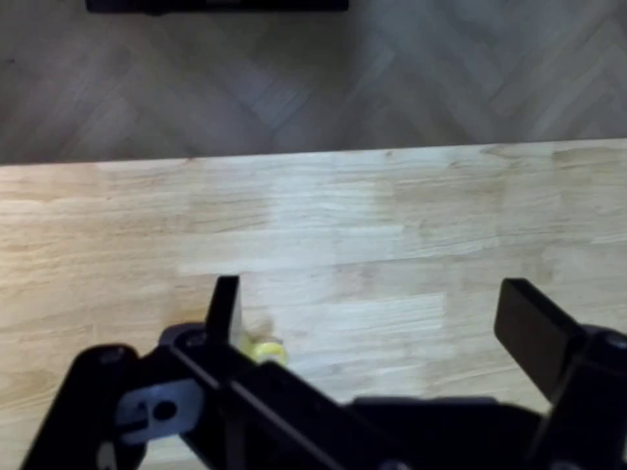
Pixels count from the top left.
Less than 110 centimetres from the camera: is that where the point at (49, 198) is? True or false? -> True.
i need the depth for the point at (396, 106) -> 129.4 centimetres.
Not the pixel distance, the real one: how far is the point at (607, 91) from the point at (130, 201)? -> 144.5 centimetres.
The point at (361, 121) and the point at (130, 201): which one is nearer to the camera? -> The point at (130, 201).
please estimate depth for the point at (607, 91) -> 144.5 centimetres.
does the point at (273, 38) sit closer to the lens than the point at (577, 361) does
True or false? -> False.
how far is it the point at (273, 38) to the point at (577, 361) -> 120.3 centimetres.
Using depth, how far is the point at (396, 106) from the point at (361, 121)? -> 10.4 centimetres.
